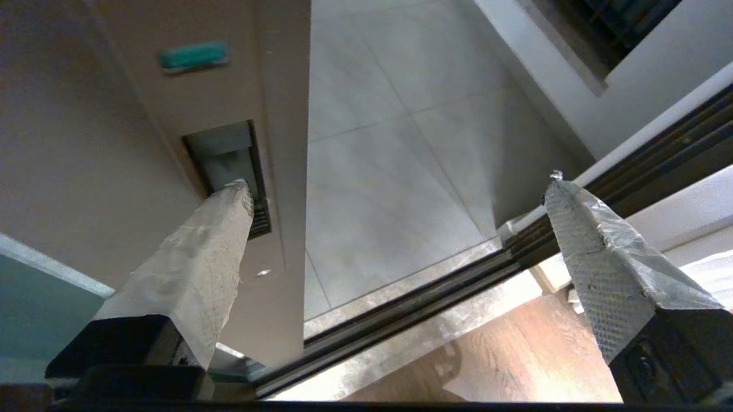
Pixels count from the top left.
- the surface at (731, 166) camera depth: 68 cm.
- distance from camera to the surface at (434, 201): 136 cm.
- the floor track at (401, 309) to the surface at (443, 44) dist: 122 cm.
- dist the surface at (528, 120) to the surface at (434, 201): 61 cm.
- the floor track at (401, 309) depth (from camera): 115 cm.
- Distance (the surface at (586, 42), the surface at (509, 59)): 33 cm.
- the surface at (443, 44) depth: 169 cm.
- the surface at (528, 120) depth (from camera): 158 cm.
